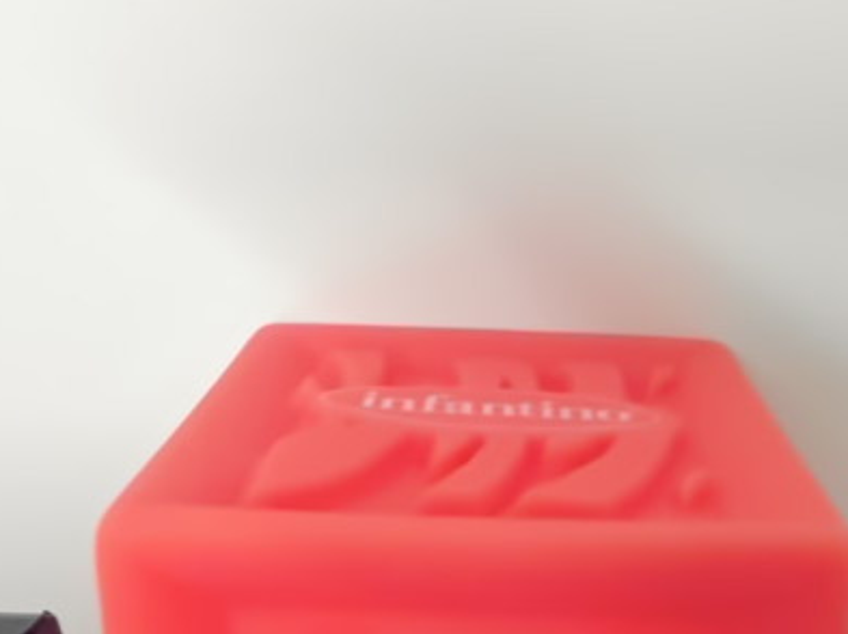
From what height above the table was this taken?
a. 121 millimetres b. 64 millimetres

a

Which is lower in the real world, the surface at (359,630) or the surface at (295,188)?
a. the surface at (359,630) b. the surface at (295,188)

b

